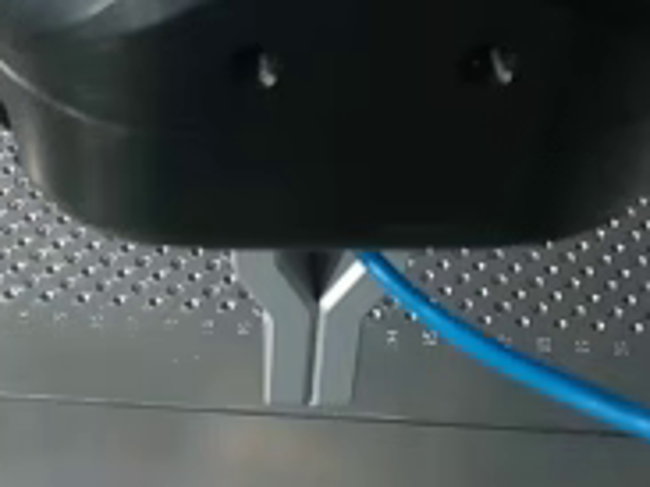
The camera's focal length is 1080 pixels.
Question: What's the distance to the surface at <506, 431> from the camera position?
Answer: The camera is 21.3in from the surface at <506, 431>.

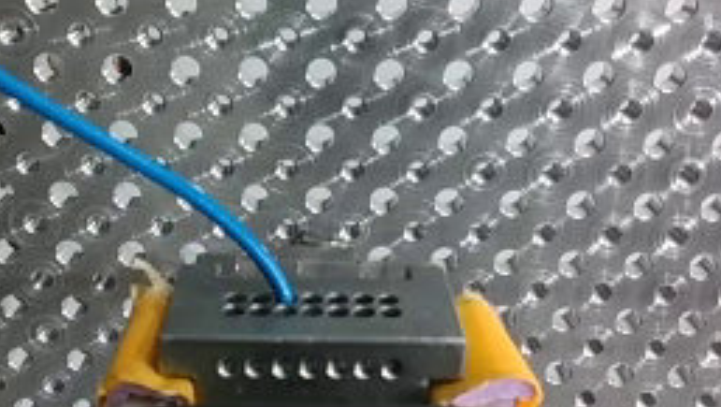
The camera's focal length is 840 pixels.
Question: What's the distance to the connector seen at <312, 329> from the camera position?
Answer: The camera is 4.4in from the connector seen at <312, 329>.

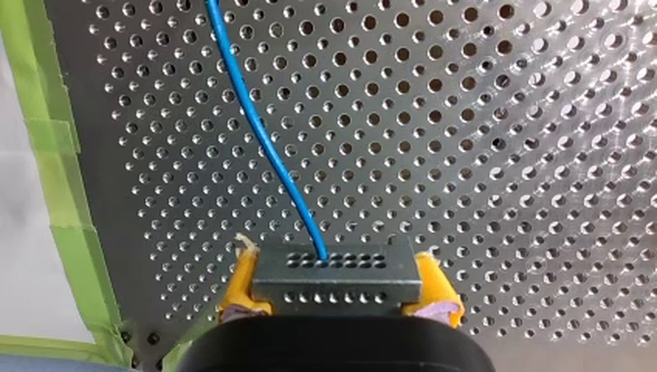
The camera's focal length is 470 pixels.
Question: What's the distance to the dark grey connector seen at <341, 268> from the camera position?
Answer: The camera is 4.5in from the dark grey connector seen at <341, 268>.

